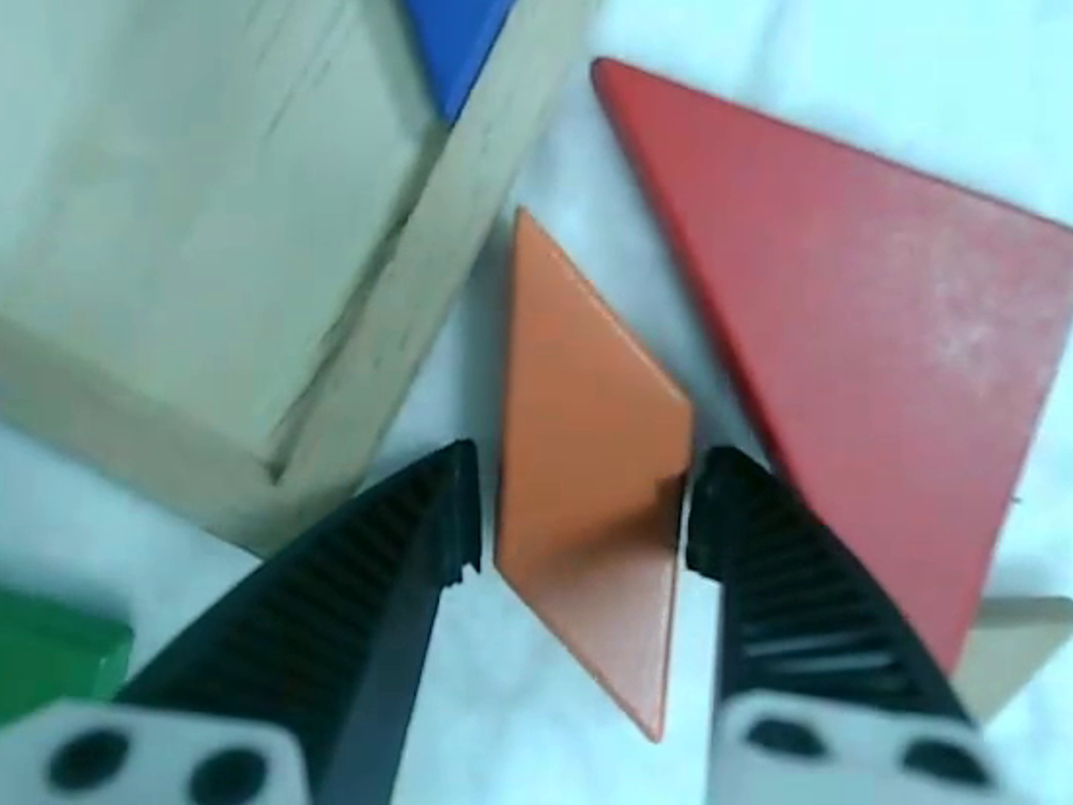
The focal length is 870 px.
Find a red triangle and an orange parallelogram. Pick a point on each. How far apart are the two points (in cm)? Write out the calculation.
Red triangle: pixel (852, 319), depth ≈ 11.7 cm
Orange parallelogram: pixel (588, 492), depth ≈ 12.0 cm
Offset across the image ≈ 4.2 cm
Depth offset = 12.0 − 11.7 = 0.3 cm
Distance = √(offset across the image² + depth offset²) = √(4.2² + 0.3²) = 4.2 cm
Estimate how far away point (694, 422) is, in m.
0.127
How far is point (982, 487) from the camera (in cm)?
12.0
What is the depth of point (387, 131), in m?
0.119
